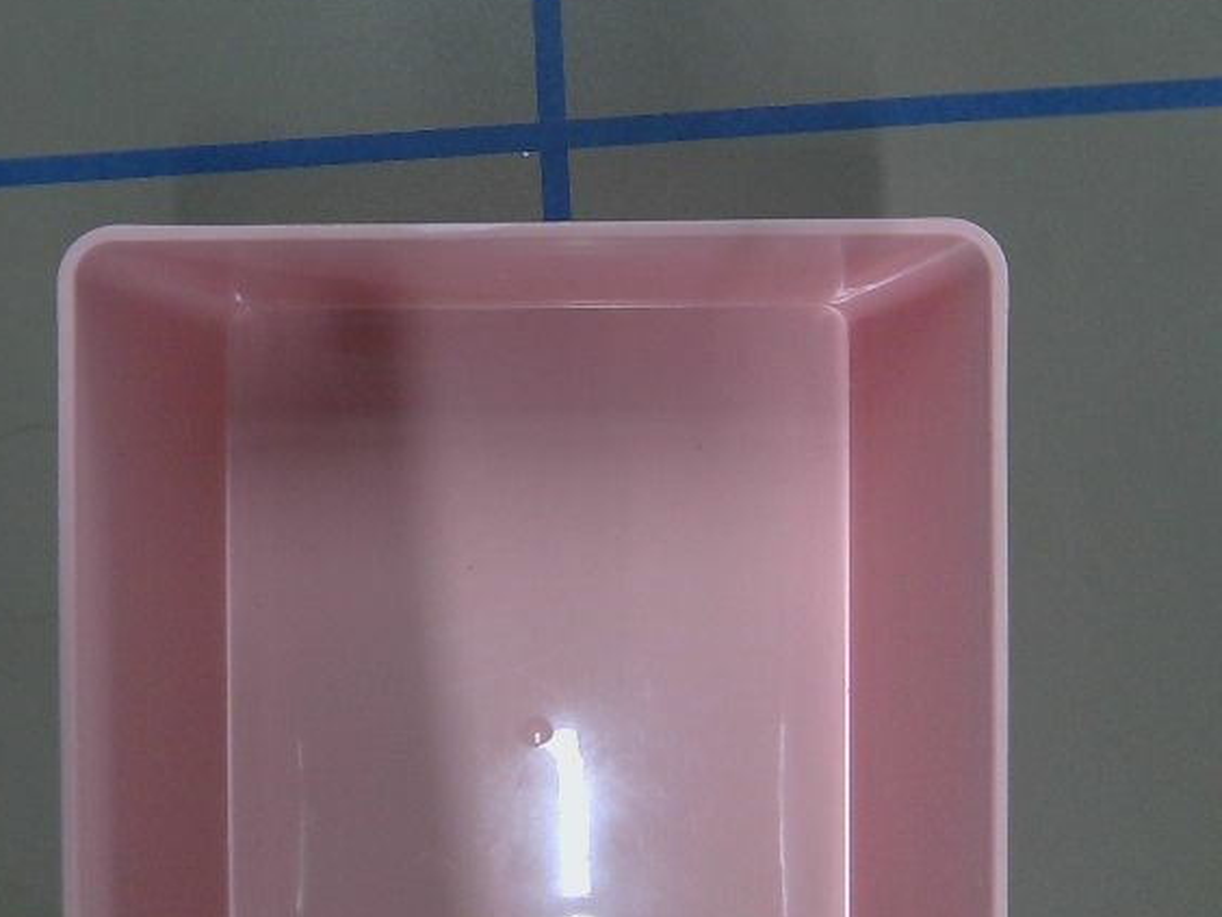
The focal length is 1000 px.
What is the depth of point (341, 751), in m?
0.36
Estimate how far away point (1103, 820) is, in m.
0.36
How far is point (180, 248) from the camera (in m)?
0.27
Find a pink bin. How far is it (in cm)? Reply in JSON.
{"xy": [536, 579], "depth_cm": 35.9}
